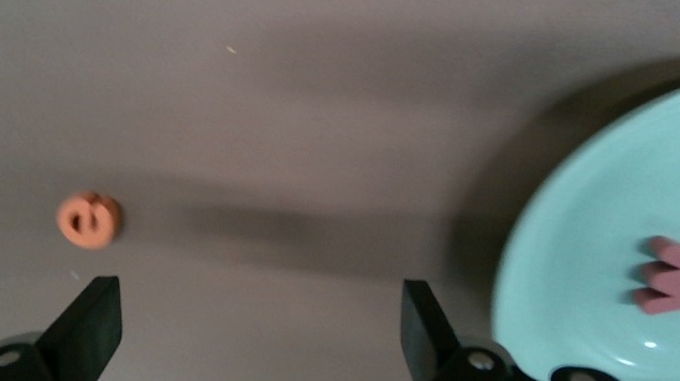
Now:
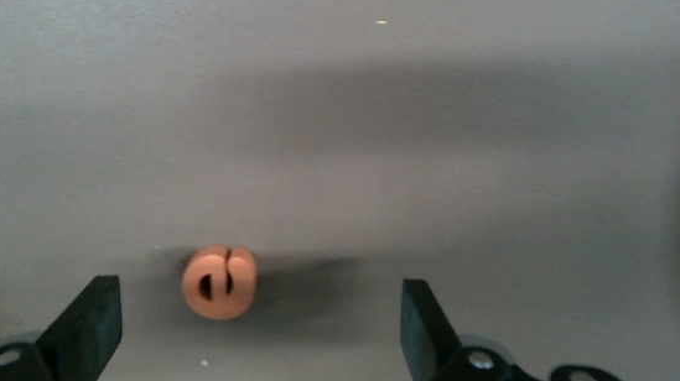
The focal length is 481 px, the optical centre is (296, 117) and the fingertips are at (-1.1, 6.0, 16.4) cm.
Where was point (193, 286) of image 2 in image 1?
[66, 217]
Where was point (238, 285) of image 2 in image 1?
[101, 225]
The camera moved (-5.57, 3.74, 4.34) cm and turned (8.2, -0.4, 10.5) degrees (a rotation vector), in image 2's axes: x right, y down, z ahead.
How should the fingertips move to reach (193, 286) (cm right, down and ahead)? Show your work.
In image 1: (66, 217)
Lens distortion: small
Corrected for the turn = (66, 217) rotated by (-8.2, 0.4, -10.5) degrees = (89, 333)
Shift in x = 89 - 193 = -104 px
Pixels from centre = 89 - 296 = -207 px
Depth = (focal length * move right - pixels from centre * move ahead) / shift = (481 * (-5.57) - (-207) * 4.34) / (-104) = (-2679.17 - (-898.38)) / (-104) = -1780.79 / (-104) = 17.1 cm
Right of the camera = (x - centre x) * depth / focal length = (193 - 296) * 17.1 / 481 = -3.7 cm
Down from the camera = (y - centre y) * depth / focal length = (286 - 117) * 17.1 / 481 = 6.0 cm
From the fingertips = (right, down, depth) - fingertips = (-3.7, 6.0, 17.1) - (-1.1, 6.0, 16.4) = (-2.6, 0.0, 0.7) cm
Between the fingers? maybe
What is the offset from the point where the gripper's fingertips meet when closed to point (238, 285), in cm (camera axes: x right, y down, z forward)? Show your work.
In image 1: (101, 225)
Lens distortion: small
Corrected for the turn = (101, 225) rotated by (-8.2, 0.4, -10.5) degrees = (126, 335)
Shift in x = 126 - 238 = -112 px
Pixels from centre = 126 - 296 = -170 px
Depth = (focal length * move right - pixels from centre * move ahead) / shift = (481 * (-5.57) - (-170) * 4.34) / (-112) = (-2679.17 - (-737.8)) / (-112) = -1941.37 / (-112) = 17.3 cm
Right of the camera = (x - centre x) * depth / focal length = (238 - 296) * 17.3 / 481 = -2.1 cm
Down from the camera = (y - centre y) * depth / focal length = (285 - 117) * 17.3 / 481 = 6.0 cm
From the fingertips = (right, down, depth) - fingertips = (-2.1, 6.0, 17.3) - (-1.1, 6.0, 16.4) = (-1.0, 0.0, 0.9) cm
Between the fingers? maybe
